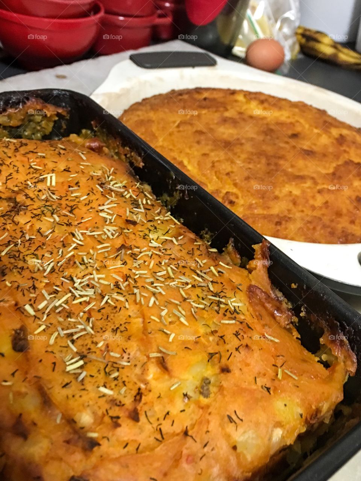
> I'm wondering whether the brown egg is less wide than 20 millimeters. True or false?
False
